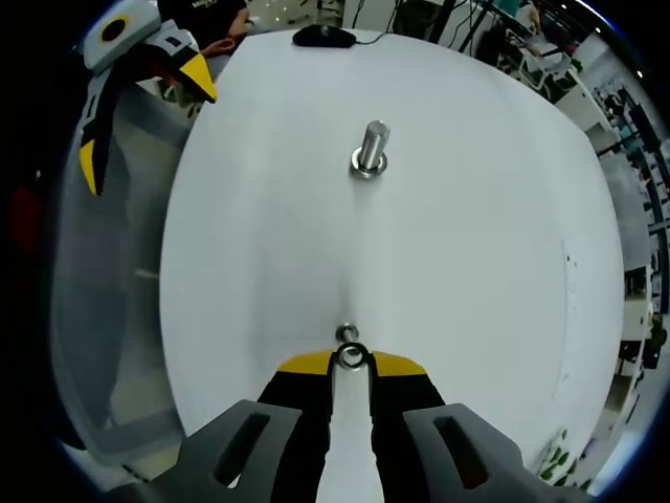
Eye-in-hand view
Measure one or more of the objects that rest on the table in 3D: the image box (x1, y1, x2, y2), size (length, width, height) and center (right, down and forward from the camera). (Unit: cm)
silver metal bolt: [351, 121, 389, 178], [3.4, 2.5, 6.7], [3.2, -8.6, 18.4] cm

